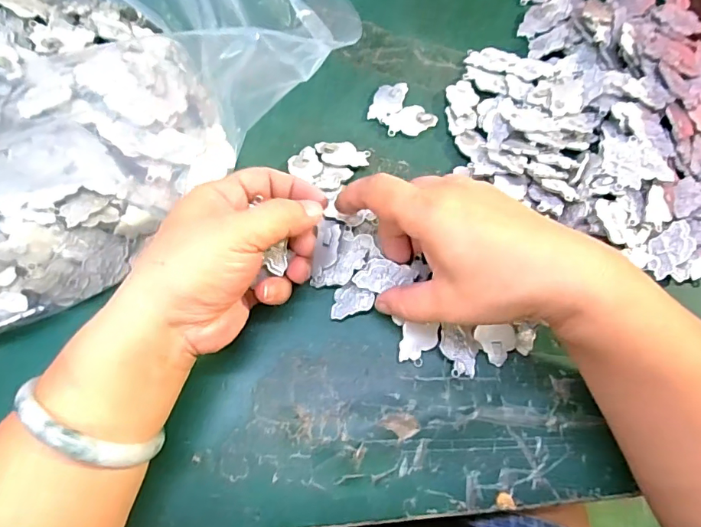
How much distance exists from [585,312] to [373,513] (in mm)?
152

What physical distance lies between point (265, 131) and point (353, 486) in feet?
0.775

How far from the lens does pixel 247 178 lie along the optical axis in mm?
258

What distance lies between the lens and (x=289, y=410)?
0.890 ft

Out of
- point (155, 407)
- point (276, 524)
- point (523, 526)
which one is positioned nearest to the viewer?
point (155, 407)

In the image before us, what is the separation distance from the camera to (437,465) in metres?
0.263

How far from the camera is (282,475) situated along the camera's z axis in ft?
0.850

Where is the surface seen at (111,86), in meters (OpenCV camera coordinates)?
(-0.146, -0.108, 0.287)

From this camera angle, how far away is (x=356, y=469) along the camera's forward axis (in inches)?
10.25

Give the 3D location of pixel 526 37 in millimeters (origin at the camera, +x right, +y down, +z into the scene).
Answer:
(137, -176, 366)

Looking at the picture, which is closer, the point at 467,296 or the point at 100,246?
the point at 467,296

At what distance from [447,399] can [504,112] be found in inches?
7.96

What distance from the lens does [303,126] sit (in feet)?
1.109

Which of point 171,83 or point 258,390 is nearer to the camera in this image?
point 258,390

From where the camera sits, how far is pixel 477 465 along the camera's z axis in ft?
0.864

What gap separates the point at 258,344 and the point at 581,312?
178 mm

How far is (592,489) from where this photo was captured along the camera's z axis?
0.855ft

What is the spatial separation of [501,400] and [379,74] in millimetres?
247

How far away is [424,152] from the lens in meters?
0.334

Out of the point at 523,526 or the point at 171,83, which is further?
the point at 523,526

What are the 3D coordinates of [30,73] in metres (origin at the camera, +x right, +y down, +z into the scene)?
(-0.190, -0.113, 0.279)

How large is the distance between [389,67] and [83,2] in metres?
0.220

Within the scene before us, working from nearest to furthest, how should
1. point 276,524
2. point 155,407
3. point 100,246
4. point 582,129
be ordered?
1. point 155,407
2. point 276,524
3. point 100,246
4. point 582,129
